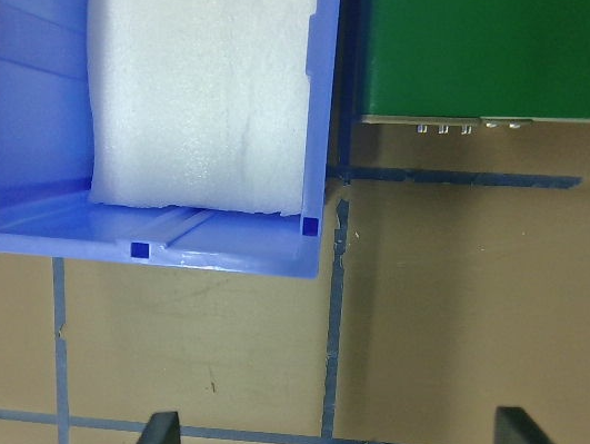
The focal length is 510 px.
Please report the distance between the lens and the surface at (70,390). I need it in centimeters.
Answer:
45.2 cm
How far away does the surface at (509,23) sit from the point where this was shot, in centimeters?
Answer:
32.7 cm
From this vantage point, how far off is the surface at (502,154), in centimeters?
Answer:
39.3 cm
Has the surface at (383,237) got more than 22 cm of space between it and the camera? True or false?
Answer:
true
